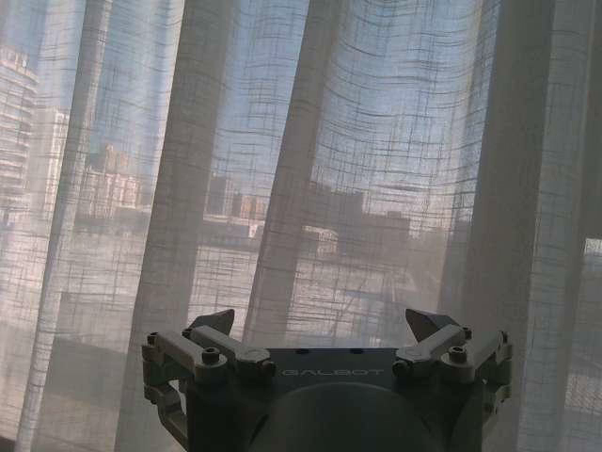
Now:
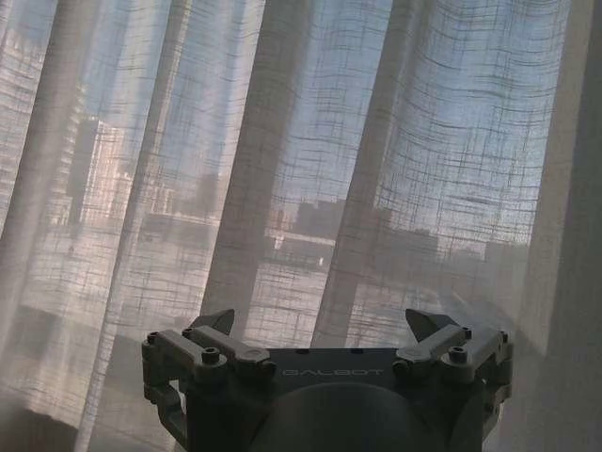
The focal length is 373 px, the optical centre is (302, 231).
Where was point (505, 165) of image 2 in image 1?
[433, 150]
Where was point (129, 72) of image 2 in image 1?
[52, 64]
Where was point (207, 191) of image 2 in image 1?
[140, 188]
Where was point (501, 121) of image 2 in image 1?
[428, 105]
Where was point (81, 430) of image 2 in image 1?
[19, 443]
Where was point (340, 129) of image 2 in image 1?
[272, 121]
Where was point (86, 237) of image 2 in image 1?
[16, 241]
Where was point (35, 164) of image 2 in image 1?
out of view
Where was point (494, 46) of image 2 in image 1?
[418, 32]
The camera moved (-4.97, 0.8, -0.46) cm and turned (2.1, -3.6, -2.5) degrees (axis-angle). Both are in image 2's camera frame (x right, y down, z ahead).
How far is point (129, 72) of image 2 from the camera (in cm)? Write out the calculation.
Same point in image 1: (52, 64)
Lens distortion: small
Without the rotation = (52, 64) rotated by (-2.1, 3.6, 2.5) degrees = (95, 76)
Parallax in x = 95 - 129 = -34 px
Pixels from centre = 95 - 302 = -207 px
Depth = (focal length * move right - pixels from centre * move ahead) / parallax = (373 * (-4.97) - (-207) * (-0.46)) / (-34) = (-1853.81 - 95.22) / (-34) = -1949.03 / (-34) = 57.3 cm
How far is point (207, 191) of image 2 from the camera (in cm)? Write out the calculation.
Same point in image 1: (140, 188)
Lens distortion: small
Without the rotation = (140, 188) rotated by (-2.1, 3.6, 2.5) degrees = (169, 196)
Parallax in x = 169 - 207 = -38 px
Pixels from centre = 169 - 302 = -133 px
Depth = (focal length * move right - pixels from centre * move ahead) / parallax = (373 * (-4.97) - (-133) * (-0.46)) / (-38) = (-1853.81 - 61.18) / (-38) = -1914.99 / (-38) = 50.4 cm
